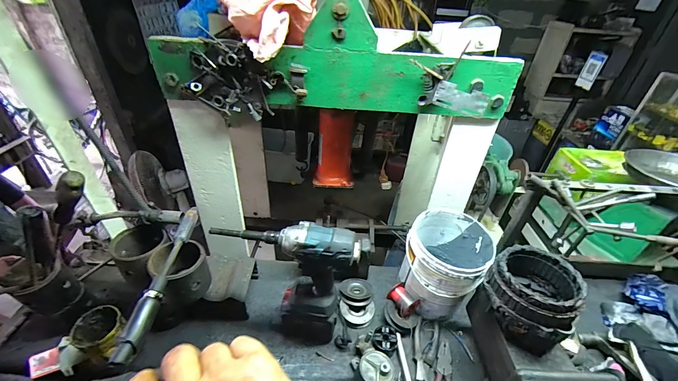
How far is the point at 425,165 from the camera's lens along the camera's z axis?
3.531 feet

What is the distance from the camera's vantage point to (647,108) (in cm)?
116.9

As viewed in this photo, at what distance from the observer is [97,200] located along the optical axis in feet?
1.99

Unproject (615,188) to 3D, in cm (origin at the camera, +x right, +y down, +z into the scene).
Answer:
(55.6, -0.4, 59.9)

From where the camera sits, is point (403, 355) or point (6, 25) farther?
point (403, 355)

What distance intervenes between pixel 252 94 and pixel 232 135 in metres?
0.40

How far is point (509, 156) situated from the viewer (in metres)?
1.41

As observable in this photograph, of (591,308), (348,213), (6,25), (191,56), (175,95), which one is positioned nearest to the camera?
(6,25)

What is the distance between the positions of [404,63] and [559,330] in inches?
21.02

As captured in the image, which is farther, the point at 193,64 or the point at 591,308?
the point at 591,308

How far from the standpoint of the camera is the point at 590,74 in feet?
4.66

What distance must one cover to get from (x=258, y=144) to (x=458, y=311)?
0.81 meters

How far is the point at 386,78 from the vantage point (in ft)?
2.05

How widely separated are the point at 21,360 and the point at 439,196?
3.245 feet

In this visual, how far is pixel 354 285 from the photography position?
72.8 cm

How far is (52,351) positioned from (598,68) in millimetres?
2126

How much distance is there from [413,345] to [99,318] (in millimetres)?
628

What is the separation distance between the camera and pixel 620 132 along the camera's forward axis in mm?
1284

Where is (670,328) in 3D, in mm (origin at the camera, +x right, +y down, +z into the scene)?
(748, 311, 671)

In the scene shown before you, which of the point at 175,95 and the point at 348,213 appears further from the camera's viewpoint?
the point at 348,213

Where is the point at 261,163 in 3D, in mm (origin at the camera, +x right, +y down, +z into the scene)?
(-286, -101, 1105)

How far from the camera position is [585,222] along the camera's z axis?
58.1 centimetres

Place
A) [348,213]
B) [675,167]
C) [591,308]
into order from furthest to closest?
[348,213] → [675,167] → [591,308]
